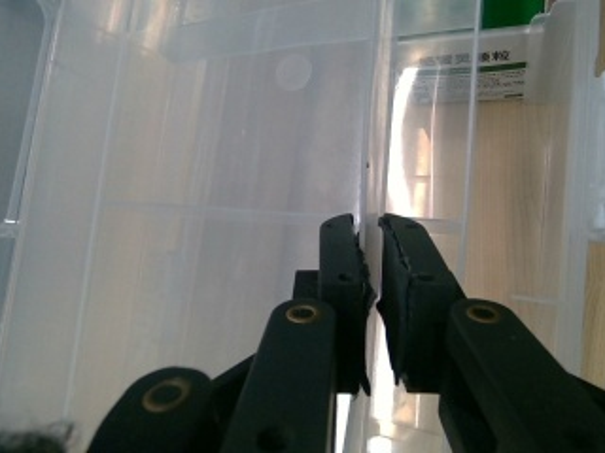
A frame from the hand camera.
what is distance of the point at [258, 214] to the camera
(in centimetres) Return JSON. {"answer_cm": 20.9}
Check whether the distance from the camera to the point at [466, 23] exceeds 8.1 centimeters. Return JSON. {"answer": true}
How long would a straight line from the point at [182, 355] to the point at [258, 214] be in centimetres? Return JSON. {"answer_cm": 8.5}
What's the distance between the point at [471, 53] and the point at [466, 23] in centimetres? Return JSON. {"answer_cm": 1.6}
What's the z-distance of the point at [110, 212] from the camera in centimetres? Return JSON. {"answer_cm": 23.2}
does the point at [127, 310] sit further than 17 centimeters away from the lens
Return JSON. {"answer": true}
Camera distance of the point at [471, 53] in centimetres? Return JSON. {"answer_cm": 20.4}
